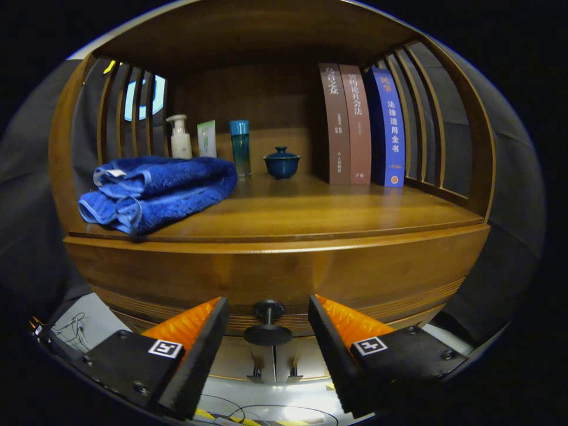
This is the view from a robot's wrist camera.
Input: Estimate how far from the lens the surface at (286,206) is.
Output: 20.7 cm
Input: Give a pixel on a lidded blue cup, and its distance along the optical axis in centimetres.
Output: (281,163), 34.4 cm
Input: Locate a teal bottle with one point.
Output: (241,147)
